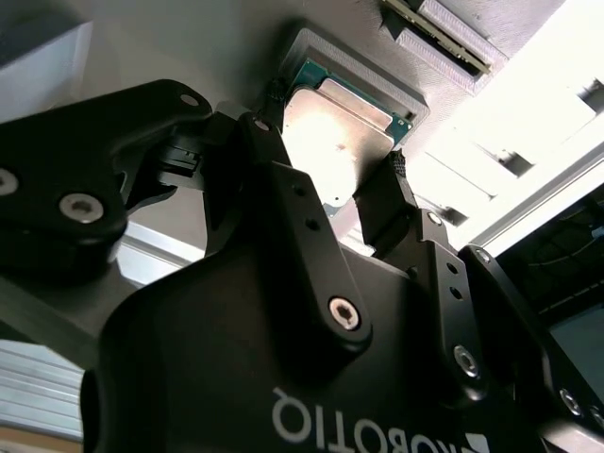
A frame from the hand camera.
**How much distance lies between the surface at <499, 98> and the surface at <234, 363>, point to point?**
15.8 cm

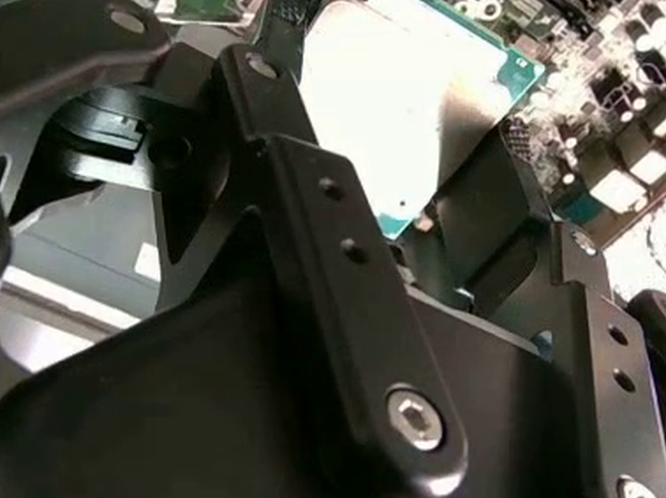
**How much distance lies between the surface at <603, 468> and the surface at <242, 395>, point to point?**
4.2 cm

